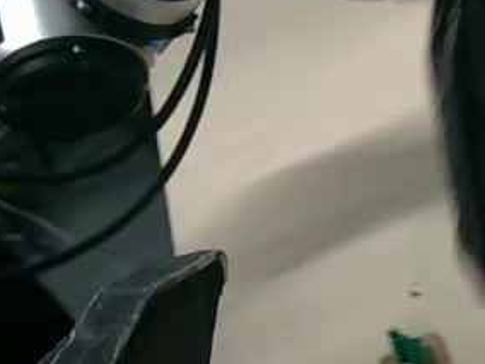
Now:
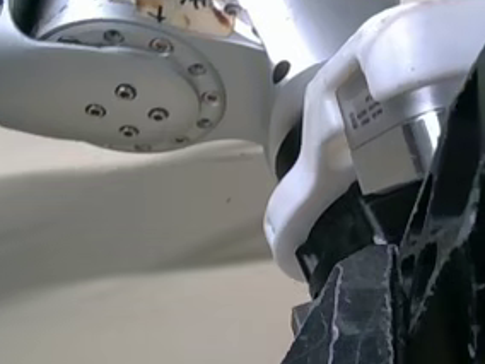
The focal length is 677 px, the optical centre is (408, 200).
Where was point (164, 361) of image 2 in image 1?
[380, 254]
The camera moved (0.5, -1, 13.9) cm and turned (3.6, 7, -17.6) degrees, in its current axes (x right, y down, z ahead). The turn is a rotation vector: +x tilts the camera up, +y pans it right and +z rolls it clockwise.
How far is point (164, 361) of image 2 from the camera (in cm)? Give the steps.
In image 1: (380, 254)
Lens distortion: small
With the camera's turn undone = (380, 254) rotated by (-3.6, -7, 17.6) degrees = (275, 273)
Parallax in x = 275 - 164 = 111 px
Pixels from centre = 275 - 408 = -133 px
Depth = (focal length * move right - pixels from centre * move ahead) / parallax = (677 * 0.5 - (-133) * 13.9) / 111 = (338.5 - (-1848.7)) / 111 = 2187.2 / 111 = 19.7 cm
